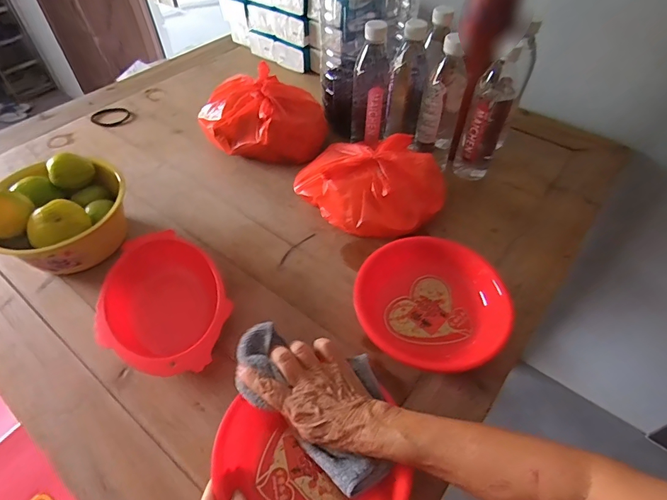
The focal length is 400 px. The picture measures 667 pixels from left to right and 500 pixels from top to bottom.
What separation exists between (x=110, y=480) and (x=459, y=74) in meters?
0.668

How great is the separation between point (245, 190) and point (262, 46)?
1.563 ft

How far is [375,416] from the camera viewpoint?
382mm

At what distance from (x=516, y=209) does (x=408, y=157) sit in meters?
0.248

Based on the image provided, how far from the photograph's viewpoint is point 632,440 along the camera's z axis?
120.3 centimetres

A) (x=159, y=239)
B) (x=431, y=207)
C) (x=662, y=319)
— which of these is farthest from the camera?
(x=662, y=319)

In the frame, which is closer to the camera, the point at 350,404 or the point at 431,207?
the point at 350,404

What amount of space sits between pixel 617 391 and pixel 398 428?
51.74 inches

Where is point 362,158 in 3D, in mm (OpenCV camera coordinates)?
(43, -136, 599)

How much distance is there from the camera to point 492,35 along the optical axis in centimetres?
55.1

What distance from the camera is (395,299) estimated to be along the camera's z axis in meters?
0.535

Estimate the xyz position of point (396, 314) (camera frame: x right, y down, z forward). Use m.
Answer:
(0.082, 0.083, 0.521)

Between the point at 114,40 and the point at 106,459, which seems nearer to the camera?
the point at 106,459

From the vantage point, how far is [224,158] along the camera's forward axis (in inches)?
28.65

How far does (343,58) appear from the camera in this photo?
2.802ft

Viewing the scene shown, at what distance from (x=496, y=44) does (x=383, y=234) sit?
0.302m

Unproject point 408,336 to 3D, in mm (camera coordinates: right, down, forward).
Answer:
(94, 108, 500)

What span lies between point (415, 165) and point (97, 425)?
1.683 ft

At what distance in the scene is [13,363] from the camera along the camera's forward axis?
485 millimetres

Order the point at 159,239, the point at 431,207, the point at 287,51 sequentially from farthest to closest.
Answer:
the point at 287,51 > the point at 431,207 > the point at 159,239

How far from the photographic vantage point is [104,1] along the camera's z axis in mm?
1610

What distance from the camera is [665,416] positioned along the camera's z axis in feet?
4.133

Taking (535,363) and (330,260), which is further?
(535,363)
